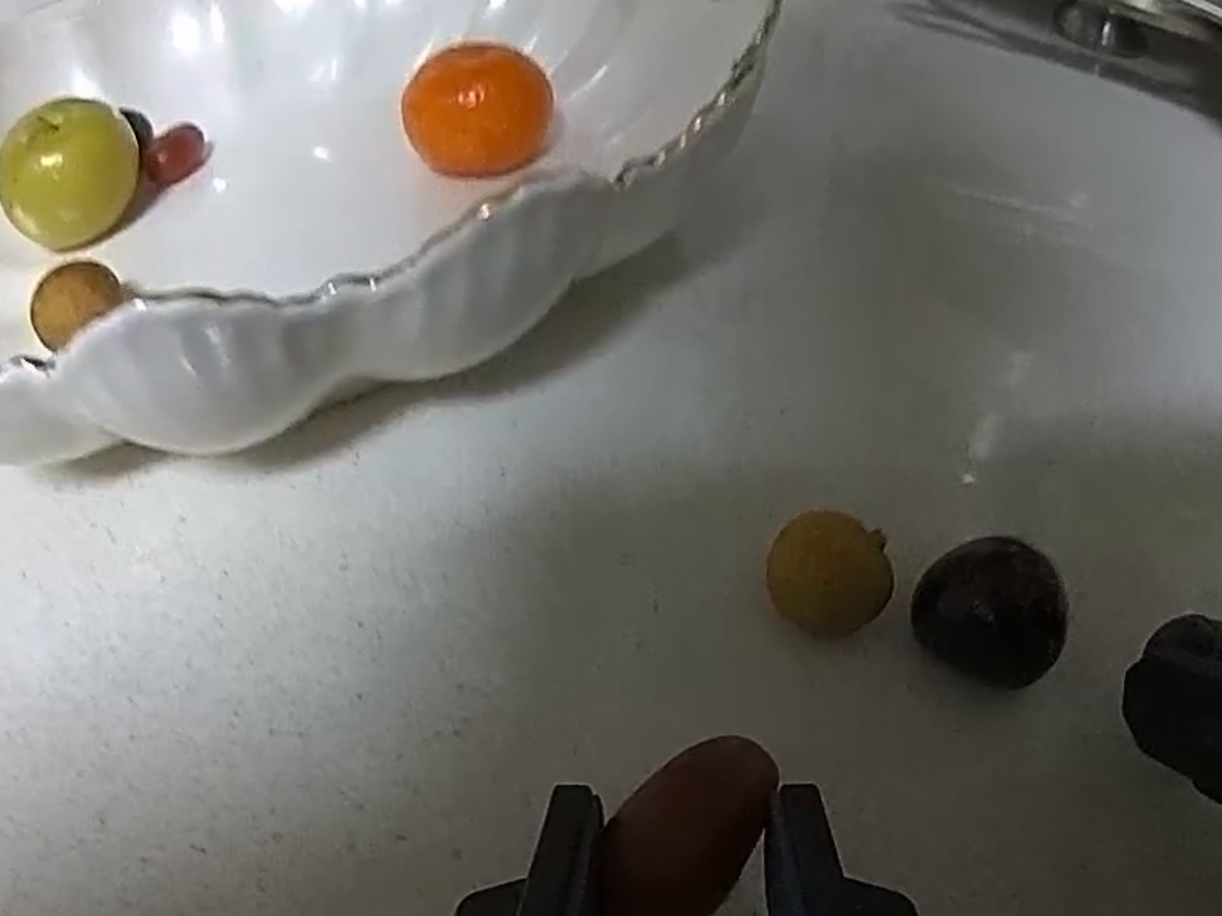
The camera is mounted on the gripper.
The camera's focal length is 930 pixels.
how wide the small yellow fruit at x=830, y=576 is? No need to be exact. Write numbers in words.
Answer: Twenty-three millimetres.
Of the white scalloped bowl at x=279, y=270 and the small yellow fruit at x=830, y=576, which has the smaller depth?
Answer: The small yellow fruit.
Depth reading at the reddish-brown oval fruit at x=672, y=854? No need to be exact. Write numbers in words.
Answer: One hundred thirteen millimetres.
